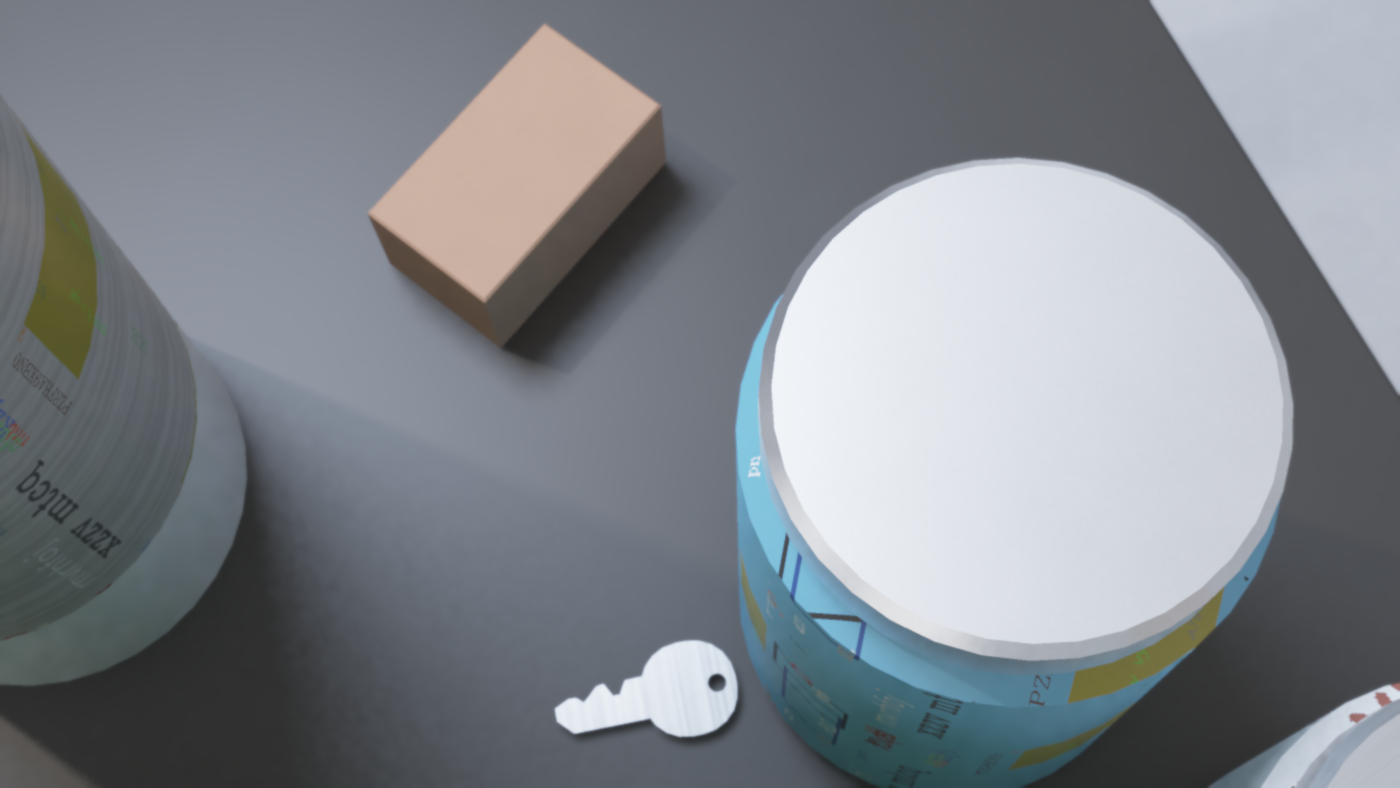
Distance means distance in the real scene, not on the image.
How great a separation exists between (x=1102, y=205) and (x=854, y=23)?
17.4cm

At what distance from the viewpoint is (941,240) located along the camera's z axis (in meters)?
0.285

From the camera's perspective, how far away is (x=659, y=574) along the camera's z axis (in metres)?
0.404

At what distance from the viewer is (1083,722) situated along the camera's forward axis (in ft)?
1.005

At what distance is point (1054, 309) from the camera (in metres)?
0.281

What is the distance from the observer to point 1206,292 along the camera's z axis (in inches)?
11.08

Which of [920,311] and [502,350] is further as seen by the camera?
[502,350]

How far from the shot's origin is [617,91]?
1.351ft

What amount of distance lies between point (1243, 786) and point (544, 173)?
0.626 ft

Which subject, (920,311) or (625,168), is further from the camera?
(625,168)

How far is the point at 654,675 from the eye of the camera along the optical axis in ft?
1.290

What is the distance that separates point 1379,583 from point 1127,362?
15.3cm

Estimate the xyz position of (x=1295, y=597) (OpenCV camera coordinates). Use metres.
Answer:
(0.127, 0.043, 0.399)

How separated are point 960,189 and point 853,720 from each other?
0.326 feet

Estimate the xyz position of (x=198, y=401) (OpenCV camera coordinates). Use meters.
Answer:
(-0.101, 0.002, 0.379)

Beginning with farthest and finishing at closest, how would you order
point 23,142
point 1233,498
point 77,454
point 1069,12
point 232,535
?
point 1069,12
point 232,535
point 77,454
point 23,142
point 1233,498

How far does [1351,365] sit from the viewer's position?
1.365ft
